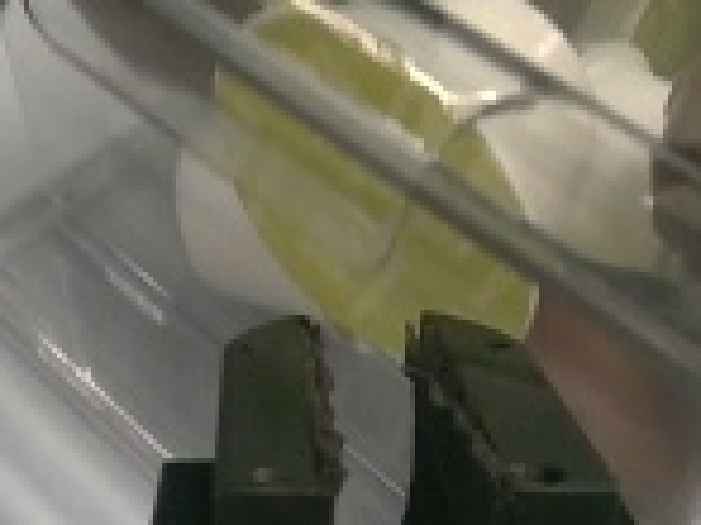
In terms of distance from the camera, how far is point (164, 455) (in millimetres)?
191

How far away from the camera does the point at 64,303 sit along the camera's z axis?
21.0 centimetres

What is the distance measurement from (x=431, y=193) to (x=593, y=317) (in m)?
0.018

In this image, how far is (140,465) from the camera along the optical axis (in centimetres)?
18.9

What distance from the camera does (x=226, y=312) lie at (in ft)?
0.683

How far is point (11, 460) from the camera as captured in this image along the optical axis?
0.615ft

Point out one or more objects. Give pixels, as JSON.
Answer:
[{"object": "box", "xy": [603, 365]}]

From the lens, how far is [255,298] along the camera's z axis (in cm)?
18.2

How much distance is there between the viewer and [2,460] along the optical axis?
0.614 feet

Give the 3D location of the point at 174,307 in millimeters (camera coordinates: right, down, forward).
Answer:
(-37, 10, 212)

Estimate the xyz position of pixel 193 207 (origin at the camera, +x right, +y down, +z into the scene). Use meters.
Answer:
(-0.027, -0.009, 0.174)

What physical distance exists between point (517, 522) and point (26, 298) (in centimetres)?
16.1

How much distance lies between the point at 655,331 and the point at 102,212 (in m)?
0.164

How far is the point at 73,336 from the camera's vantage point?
8.08 inches
